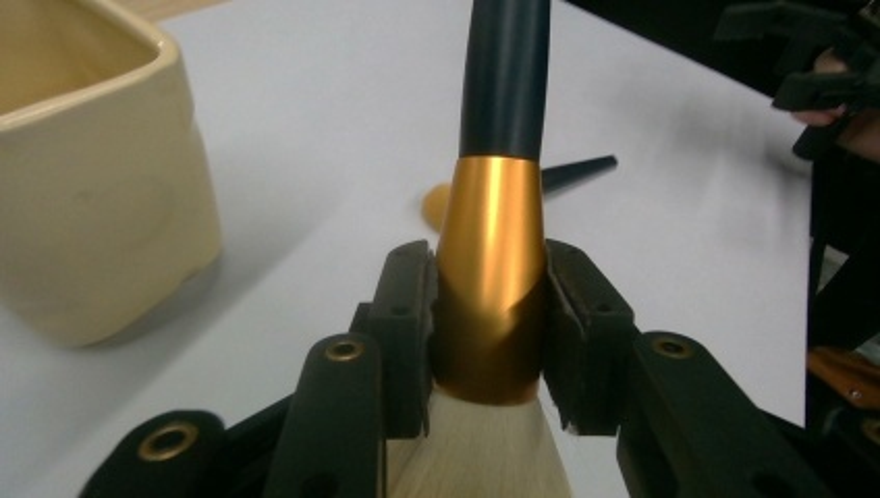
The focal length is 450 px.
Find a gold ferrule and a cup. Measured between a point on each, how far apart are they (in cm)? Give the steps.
Gold ferrule: at (490, 306), depth ≈ 8.0 cm
Cup: at (111, 223), depth ≈ 15.2 cm
Gap in the image plane ≈ 12.3 cm
Depth gap = 15.2 - 8.0 = 7.2 cm
Straight-line distance = √(gap in the image plane² + depth gap²) = √(12.3² + 7.2²) = 14.3 cm
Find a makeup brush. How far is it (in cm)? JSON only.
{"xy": [490, 382], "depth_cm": 8.1}
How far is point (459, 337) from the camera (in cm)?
8.1
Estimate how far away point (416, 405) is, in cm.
7.0
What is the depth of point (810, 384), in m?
0.395
